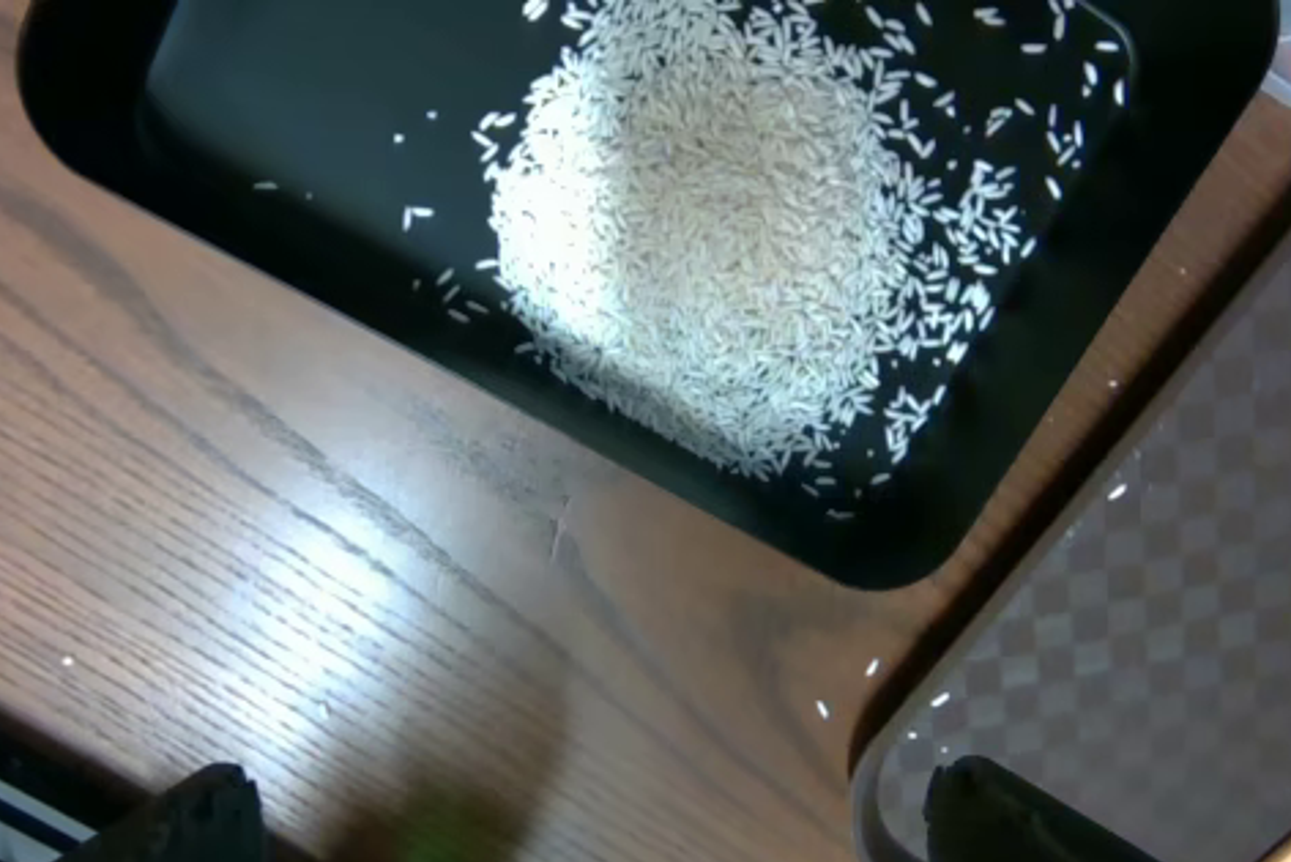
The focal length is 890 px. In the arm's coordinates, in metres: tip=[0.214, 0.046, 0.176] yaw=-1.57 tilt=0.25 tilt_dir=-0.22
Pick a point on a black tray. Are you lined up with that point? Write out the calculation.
Black tray: pixel (195, 97)
Going straight down, the gripper lands at: (552, 472)
Offset right in the picture ~ -0.101 m
Offset up in the picture ~ 0.108 m
Picture right, in the arm's axes = (cos(yaw), sin(yaw)) = (cos(-1.57), sin(-1.57)) = (0.001, -1.000)
Picture up, in the arm's axes = (-sin(yaw), cos(yaw)) = (1.000, 0.001)
Move = offset right * picture right + offset up * picture up = -0.101 * (0.001, -1.000) + 0.108 * (1.000, 0.001) = (0.108, 0.101) m
Goal = tip + move = (0.214, 0.046) + (0.108, 0.101) = (0.322, 0.147) m
Distance to move = sqrt(0.108**2 + 0.101**2) = 0.148 m
Lined up (within 0.02 m)? 0.148 >= 0.02, so no
